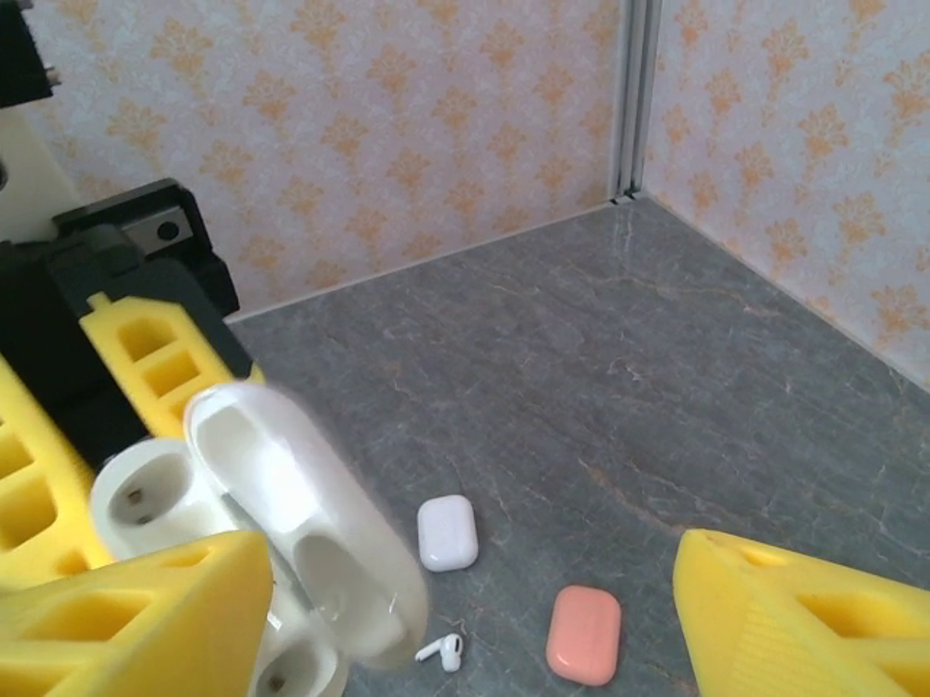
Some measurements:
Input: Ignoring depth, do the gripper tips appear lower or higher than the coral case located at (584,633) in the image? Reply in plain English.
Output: In the image, the gripper tips appear higher than the coral case located at (584,633).
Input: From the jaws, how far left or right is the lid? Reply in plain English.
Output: Best guess: 0.030 m to the left.
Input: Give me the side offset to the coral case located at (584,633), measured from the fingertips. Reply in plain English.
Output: It's 0.074 m to the right.
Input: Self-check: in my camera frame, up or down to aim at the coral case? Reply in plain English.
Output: Down, as the camera sees it.
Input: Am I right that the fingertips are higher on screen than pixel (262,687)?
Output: Yes.
